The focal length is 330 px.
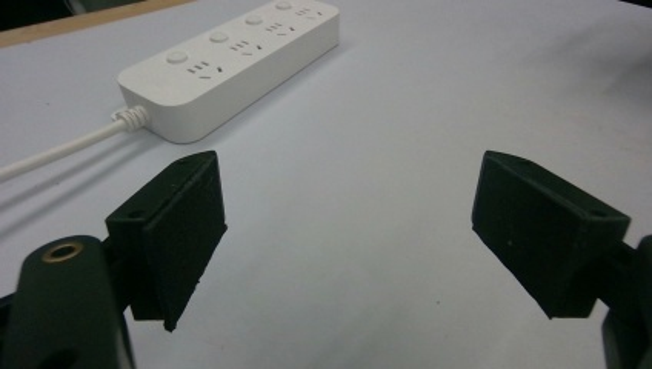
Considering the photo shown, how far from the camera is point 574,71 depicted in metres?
0.308

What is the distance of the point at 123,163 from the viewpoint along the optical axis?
0.720 feet

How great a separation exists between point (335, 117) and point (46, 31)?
1.224 ft

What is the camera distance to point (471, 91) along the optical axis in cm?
28.3

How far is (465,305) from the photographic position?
6.19 inches

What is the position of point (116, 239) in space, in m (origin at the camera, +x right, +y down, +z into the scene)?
(-0.044, 0.011, 0.069)

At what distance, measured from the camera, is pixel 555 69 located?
31.1 cm

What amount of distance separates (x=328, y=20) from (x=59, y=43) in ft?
0.867

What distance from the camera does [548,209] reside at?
0.076 meters

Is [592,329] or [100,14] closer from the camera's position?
[592,329]

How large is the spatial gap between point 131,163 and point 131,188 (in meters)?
0.024

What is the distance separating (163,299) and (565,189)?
0.095 metres

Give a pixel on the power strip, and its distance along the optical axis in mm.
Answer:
[231, 65], 243 mm

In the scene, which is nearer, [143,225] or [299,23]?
[143,225]

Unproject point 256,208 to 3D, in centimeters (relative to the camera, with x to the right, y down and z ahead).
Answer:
(-4.1, 1.4, 19.5)

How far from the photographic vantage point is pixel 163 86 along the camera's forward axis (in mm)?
222

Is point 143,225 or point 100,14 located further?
point 100,14

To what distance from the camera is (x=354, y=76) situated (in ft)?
0.972
